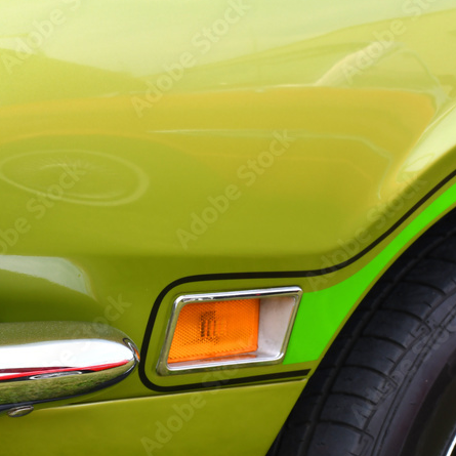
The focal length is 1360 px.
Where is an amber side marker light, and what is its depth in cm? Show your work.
Pixel: (229, 330)
Edge pixels: (163, 347), (296, 311)
Span in the image = sqrt((296 - 163)**2 + (347 - 311)**2) = 138 px
Actual span ~ 9.7 cm
Distance from the camera = focal length * actual span / span in the image = 1360 * 9.7 / 138 = 95.6 cm
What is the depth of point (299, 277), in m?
0.955
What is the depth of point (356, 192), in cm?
93.5
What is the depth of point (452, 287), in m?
1.022
